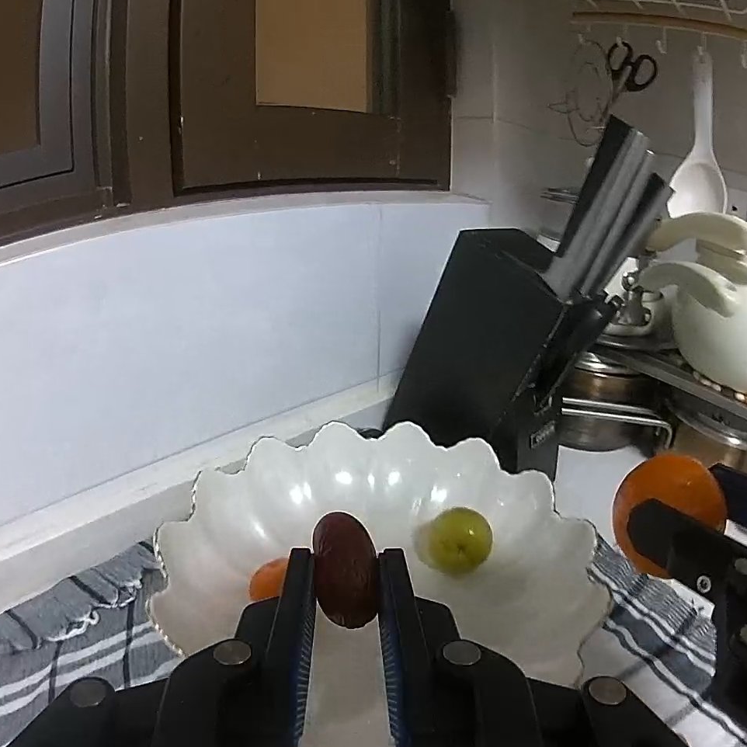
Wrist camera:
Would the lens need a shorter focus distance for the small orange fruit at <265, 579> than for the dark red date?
no
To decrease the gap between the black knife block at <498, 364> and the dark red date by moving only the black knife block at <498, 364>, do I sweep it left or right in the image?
left
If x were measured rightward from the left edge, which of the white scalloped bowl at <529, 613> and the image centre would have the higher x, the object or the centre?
the object
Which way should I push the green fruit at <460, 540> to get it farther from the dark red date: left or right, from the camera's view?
right
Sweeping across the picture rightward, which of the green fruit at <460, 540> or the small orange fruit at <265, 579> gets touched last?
the green fruit
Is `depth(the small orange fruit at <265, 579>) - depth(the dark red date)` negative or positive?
positive
